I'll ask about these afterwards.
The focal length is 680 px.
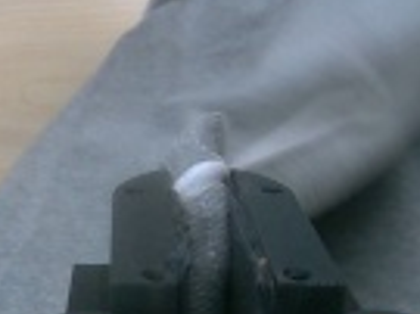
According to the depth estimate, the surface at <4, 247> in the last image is 10.5 in from the camera.
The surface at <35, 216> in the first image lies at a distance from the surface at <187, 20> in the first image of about 5.9 in.
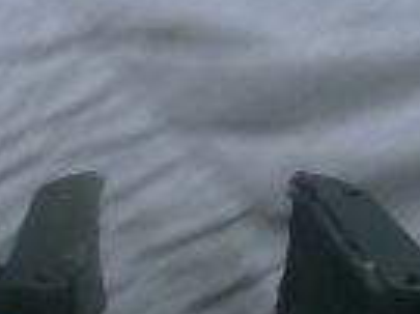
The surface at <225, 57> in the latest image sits 7.6 in from the camera.
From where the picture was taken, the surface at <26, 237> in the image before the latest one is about 10.6 in away.
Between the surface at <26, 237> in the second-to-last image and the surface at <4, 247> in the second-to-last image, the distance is 0.4 in.
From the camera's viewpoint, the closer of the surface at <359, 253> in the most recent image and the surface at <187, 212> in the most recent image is the surface at <359, 253> in the most recent image.
